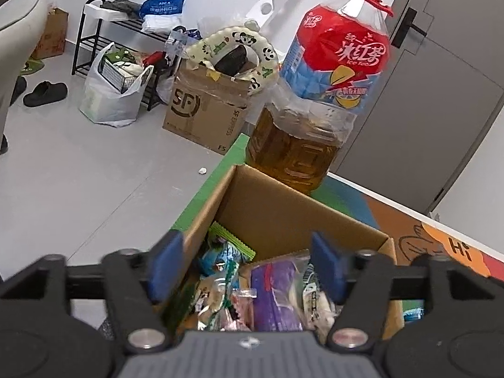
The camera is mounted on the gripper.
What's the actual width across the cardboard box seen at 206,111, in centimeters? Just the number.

39.3

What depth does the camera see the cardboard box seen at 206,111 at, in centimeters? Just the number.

172.4

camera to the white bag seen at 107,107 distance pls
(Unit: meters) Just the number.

1.618

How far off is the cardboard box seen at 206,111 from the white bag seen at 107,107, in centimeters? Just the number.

49.8

